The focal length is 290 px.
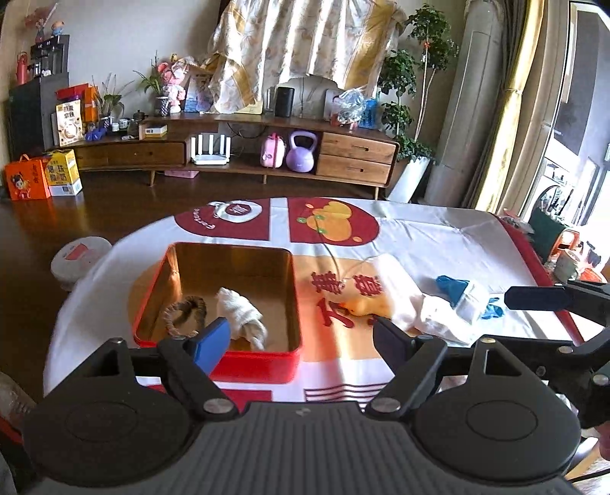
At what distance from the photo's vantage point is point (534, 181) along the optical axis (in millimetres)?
1466

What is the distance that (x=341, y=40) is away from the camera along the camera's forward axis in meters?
1.465

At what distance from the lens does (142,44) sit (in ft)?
4.486

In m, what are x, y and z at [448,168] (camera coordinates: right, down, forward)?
(1.056, -0.616, 1.808)

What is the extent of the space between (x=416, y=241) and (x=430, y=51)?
1665 millimetres

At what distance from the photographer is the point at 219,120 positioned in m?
1.575

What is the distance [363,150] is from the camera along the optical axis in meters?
1.730

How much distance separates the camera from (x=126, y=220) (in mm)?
1396

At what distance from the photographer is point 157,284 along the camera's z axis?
0.333m

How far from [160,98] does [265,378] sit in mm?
1872

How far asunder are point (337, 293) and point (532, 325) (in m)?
0.424

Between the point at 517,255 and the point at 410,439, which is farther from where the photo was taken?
the point at 517,255

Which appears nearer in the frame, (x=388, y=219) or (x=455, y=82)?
(x=388, y=219)

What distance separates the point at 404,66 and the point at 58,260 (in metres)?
2.111

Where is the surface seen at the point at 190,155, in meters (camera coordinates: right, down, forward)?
(-0.735, -0.653, 1.706)

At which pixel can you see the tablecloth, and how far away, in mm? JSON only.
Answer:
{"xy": [438, 240], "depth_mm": 655}

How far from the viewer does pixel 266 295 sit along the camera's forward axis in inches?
16.48
